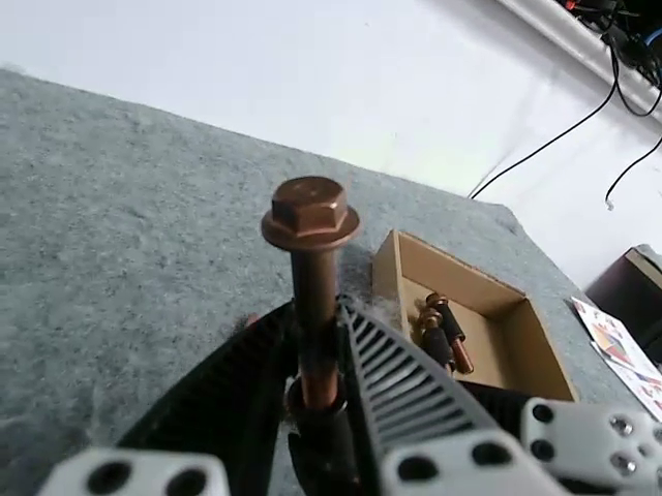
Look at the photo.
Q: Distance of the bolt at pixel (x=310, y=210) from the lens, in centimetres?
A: 9.8 cm.
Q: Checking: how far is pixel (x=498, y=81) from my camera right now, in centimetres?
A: 62.1 cm.
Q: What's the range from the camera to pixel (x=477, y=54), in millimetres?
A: 578 mm.
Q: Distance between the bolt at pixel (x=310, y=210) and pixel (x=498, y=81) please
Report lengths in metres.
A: 0.609 m.
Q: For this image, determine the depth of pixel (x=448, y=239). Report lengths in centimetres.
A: 52.8 cm.
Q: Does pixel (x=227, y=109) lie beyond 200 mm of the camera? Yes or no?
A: Yes.
